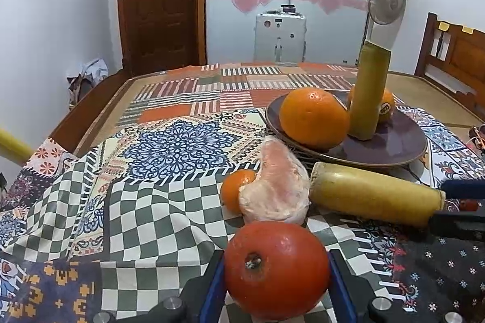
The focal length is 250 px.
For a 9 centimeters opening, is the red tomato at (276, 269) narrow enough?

Yes.

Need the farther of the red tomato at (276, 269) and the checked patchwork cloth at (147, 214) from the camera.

The checked patchwork cloth.

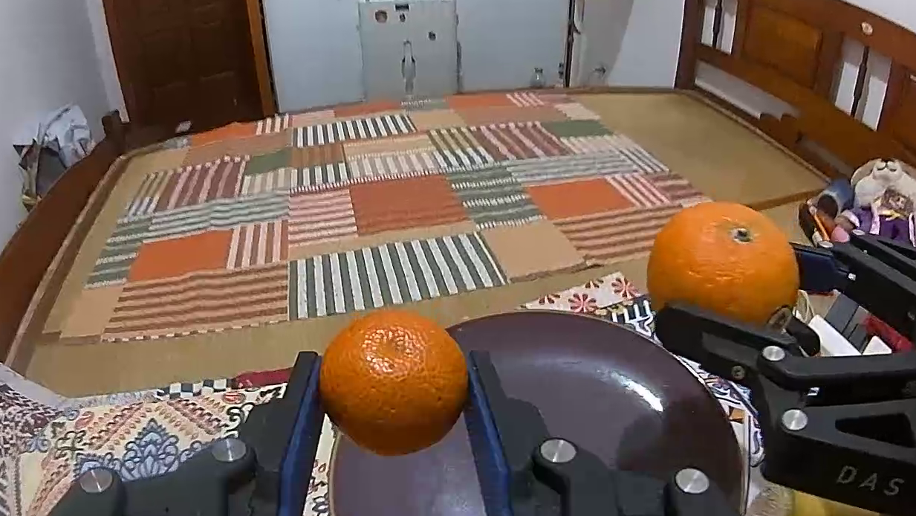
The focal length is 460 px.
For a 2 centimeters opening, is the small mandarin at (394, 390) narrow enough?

No.

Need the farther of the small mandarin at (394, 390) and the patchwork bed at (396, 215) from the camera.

The patchwork bed.

